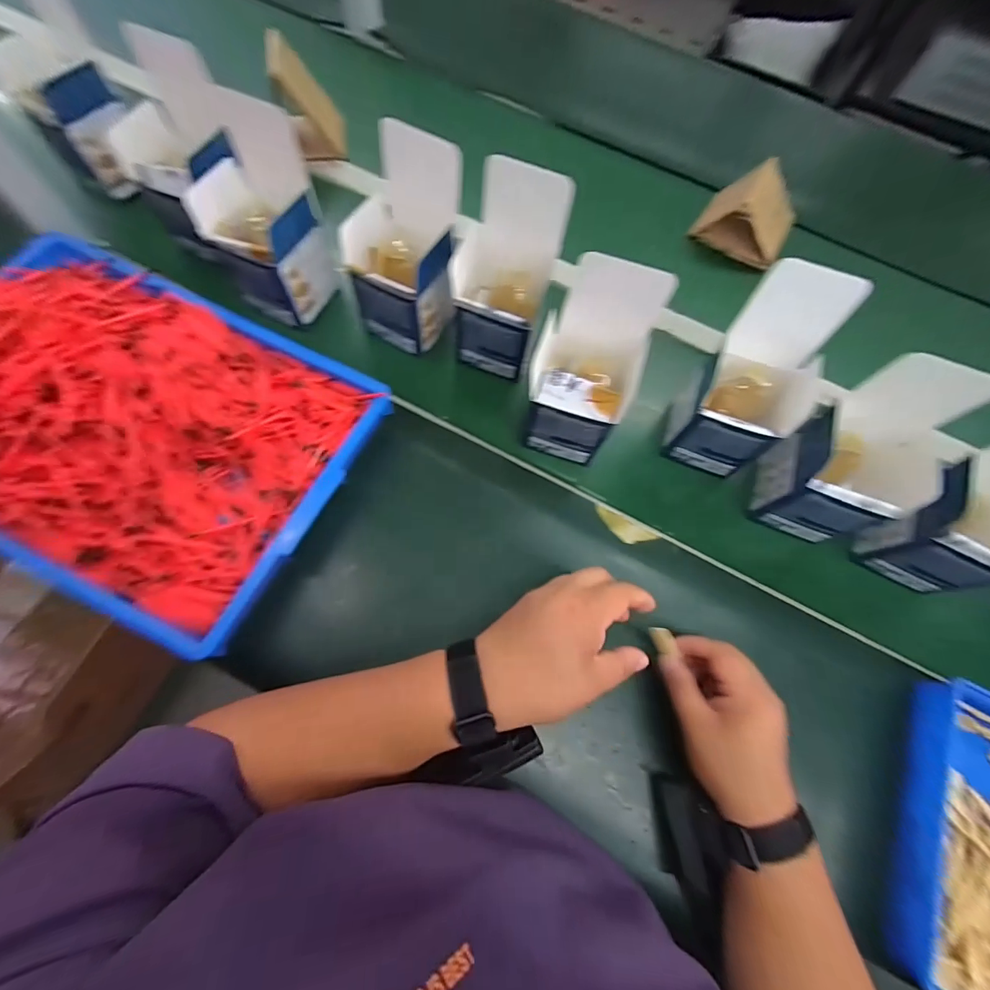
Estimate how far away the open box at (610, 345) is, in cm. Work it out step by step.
Edges: (628, 260), (552, 455)
Physical size ≈ 20.1 cm
Size in the image = √((628 - 552)² + (455 - 260)²) = 209 px
Focal length ≈ 430 px
Depth = focal length × physical size / size in the image = 430 × 20.1 / 209 = 41.4 cm
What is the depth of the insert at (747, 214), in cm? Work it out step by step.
Edges: (778, 159), (726, 257)
Physical size ≈ 14.9 cm
Size in the image = √((778 - 726)² + (257 - 159)²) = 111 px
Depth = focal length × physical size / size in the image = 430 × 14.9 / 111 = 57.7 cm
